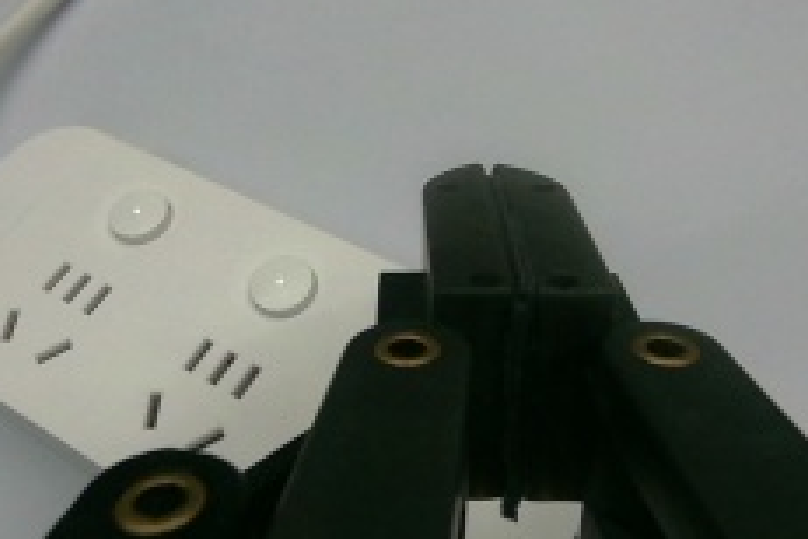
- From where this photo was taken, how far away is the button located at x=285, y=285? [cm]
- 16.6 cm
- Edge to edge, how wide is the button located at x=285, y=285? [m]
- 0.015 m
